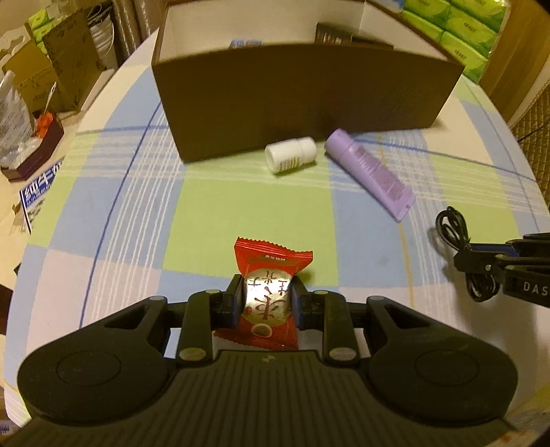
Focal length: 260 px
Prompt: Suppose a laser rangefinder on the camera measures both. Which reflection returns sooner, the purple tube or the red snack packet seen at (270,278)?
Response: The red snack packet.

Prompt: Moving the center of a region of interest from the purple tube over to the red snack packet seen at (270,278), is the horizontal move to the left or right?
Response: Left.

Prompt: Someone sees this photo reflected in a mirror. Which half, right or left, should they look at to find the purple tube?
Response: Left.

